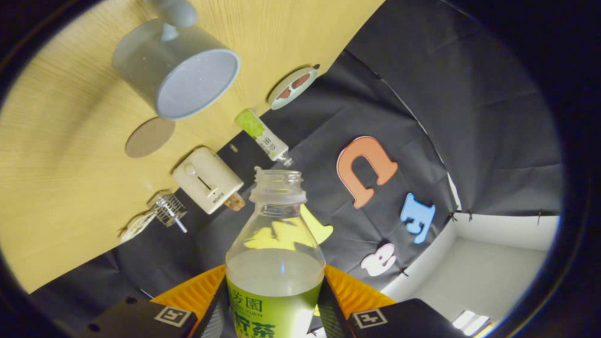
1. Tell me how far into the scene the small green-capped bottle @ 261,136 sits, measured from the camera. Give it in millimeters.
524
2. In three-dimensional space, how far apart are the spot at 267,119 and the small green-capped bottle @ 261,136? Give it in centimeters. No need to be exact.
27
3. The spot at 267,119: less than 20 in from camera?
Nope.
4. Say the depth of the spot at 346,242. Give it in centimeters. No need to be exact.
91
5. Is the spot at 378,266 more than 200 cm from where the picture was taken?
Nope.
